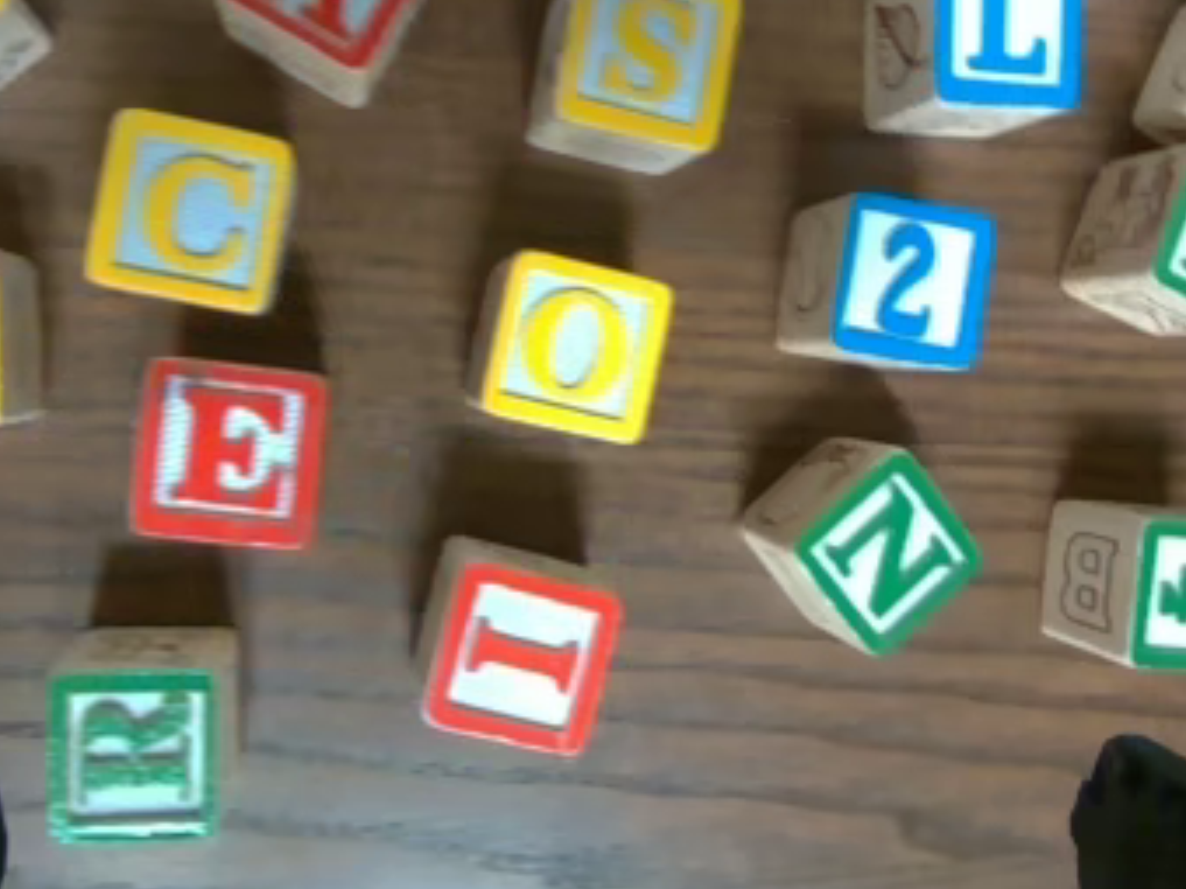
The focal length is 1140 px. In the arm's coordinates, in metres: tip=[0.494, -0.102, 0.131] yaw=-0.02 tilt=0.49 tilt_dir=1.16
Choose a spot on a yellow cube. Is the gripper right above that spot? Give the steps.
Yellow cube: at (197, 180)
Going straight down, the gripper lands at: (394, 565)
Offset right in the image ≈ -0.035 m
Offset up in the image ≈ 0.069 m
Image right, in the arm's axes = (cos(yaw), sin(yaw)) = (cos(-0.02), sin(-0.02)) = (1.000, -0.020)
Image up, in the arm's axes = (-sin(yaw), cos(yaw)) = (0.020, 1.000)
Move = offset right * image right + offset up * image up = -0.035 * (1.000, -0.020) + 0.069 * (0.020, 1.000) = (-0.034, 0.070) m
New position = tip + move = (0.494, -0.102) + (-0.034, 0.070) = (0.460, -0.032) m
Length of the move = sqrt((-0.034)^2 + 0.070^2) = 0.078 m
Lined up (within 0.02 m)? 0.078 >= 0.02, so no
